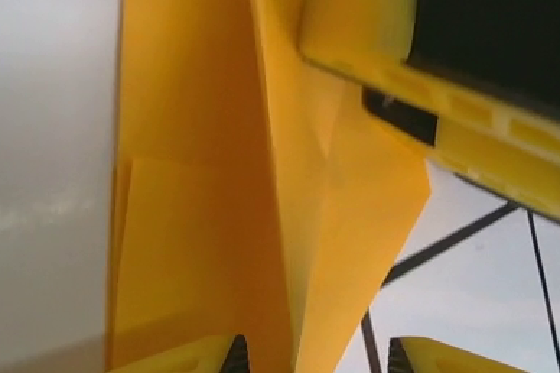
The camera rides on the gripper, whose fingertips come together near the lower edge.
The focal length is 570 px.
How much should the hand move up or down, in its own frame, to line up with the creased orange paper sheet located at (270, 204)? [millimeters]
7 millimetres up.
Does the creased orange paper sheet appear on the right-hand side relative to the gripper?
No.
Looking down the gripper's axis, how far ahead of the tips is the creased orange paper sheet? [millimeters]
37 millimetres.
